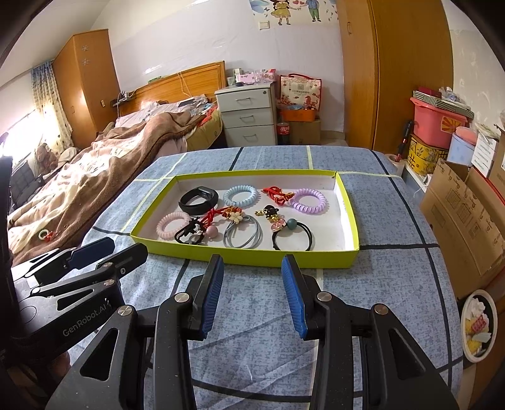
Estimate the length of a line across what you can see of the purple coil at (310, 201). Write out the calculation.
Actual size ≈ 5.3 cm
Edges: (289, 201), (326, 201)
Size in pixels = 326 − 289 = 37 px
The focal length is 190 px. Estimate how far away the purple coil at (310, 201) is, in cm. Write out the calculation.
Distance from the camera = focal length × actual size ÷ size in pixels = 190 × 5.3 ÷ 37 = 27.2 cm
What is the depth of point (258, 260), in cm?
19.6
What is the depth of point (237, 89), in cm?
115.5
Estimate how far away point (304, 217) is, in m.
0.25
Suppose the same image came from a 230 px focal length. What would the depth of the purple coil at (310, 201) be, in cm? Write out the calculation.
Distance from the camera = focal length × actual size ÷ size in pixels = 230 × 5.3 ÷ 37 = 32.9 cm
